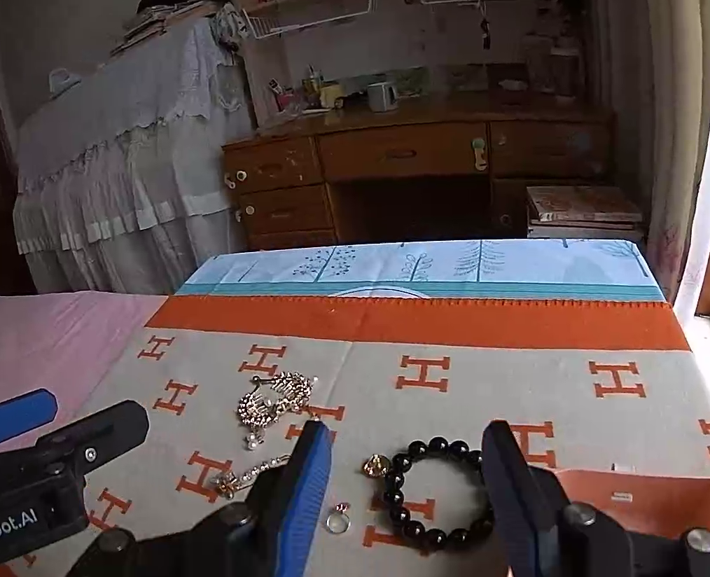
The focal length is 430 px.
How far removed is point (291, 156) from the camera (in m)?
1.281

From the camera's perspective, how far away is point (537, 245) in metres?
0.536

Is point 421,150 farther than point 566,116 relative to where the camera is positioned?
Yes

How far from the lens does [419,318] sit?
450 millimetres

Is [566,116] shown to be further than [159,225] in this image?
No

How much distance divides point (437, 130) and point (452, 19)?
637 mm

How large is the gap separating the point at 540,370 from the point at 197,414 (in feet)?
1.085

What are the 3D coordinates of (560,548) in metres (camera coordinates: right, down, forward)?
(0.037, 0.048, 0.062)

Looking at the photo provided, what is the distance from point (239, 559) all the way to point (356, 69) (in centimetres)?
176.3

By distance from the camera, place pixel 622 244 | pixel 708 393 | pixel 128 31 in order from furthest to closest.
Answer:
pixel 128 31
pixel 622 244
pixel 708 393

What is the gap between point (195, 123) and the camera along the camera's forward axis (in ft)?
4.454

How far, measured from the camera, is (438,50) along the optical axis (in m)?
1.432

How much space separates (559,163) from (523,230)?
0.225 meters

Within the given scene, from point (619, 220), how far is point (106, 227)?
174.6 centimetres

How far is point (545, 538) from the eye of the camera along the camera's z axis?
2.53 inches

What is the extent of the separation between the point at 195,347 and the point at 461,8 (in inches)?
58.60

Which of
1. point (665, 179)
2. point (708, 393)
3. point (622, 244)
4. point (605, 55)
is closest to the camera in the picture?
point (708, 393)

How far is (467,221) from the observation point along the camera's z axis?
4.378 feet

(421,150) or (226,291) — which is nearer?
(226,291)

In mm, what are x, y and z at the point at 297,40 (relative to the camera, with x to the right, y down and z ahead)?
(-264, -1026, 1553)

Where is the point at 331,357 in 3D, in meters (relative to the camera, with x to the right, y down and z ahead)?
(-0.024, 0.069, 0.428)

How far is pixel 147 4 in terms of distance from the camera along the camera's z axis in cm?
137.1

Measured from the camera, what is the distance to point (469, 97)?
1.295m
